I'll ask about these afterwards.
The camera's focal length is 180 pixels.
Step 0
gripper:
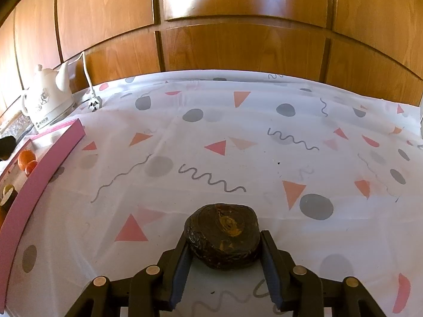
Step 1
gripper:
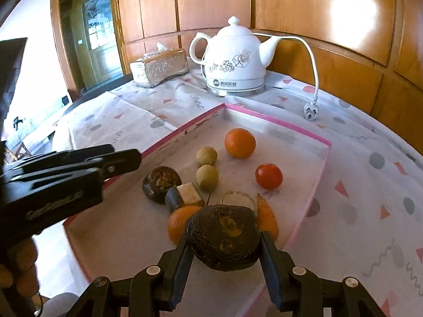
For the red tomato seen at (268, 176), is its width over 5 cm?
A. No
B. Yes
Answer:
A
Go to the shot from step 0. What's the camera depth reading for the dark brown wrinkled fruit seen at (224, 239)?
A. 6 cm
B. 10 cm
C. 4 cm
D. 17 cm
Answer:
B
